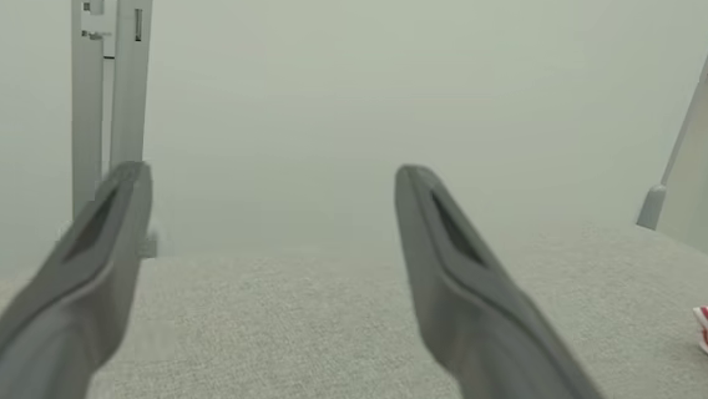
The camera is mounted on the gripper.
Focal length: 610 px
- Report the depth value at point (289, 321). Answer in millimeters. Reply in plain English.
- The z-distance from the camera to point (289, 321) is 388 millimeters.
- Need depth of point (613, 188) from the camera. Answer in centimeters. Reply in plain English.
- Along the camera's viewing axis, point (613, 188) is 112.1 centimeters out.
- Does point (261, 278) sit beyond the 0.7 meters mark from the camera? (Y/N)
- N.
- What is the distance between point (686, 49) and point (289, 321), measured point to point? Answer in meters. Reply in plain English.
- The distance from point (686, 49) to point (289, 321) is 0.936 meters.
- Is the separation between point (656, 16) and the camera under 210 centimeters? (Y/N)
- Y.
